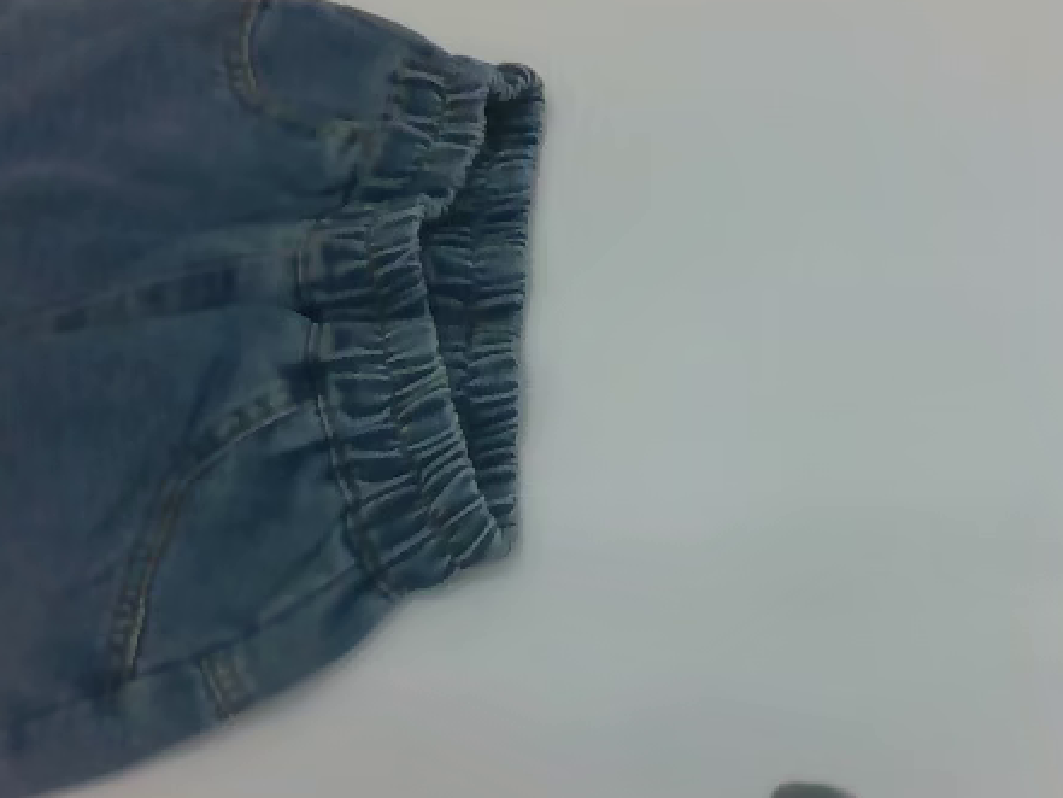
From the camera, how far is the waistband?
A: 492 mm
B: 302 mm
A
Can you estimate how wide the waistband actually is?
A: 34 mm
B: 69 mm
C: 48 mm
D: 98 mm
B
